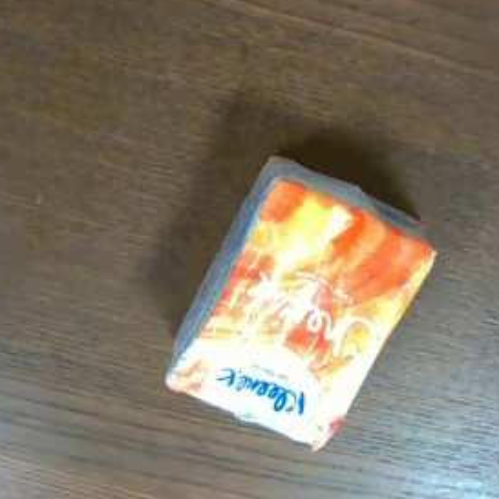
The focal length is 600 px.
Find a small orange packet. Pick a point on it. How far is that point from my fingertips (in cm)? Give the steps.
Where the fingertips would meet: pixel (211, 440), depth ~ 9.5 cm
Small orange packet: pixel (318, 271), depth ~ 16.6 cm
Forward = object depth - fingertip depth = 16.6 - 9.5 = 7.1 cm
Right of the fingertips ~ 2.9 cm
Down from the fingertips ~ -2.2 cm
Straight-line distance = sqrt(forward**2 + right**2 + down**2) = sqrt(7.1**2 + 2.9**2 + (-2.2)**2) = 8.0 cm
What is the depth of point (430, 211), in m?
0.18
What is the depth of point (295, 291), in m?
0.17
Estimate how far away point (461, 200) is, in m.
0.18
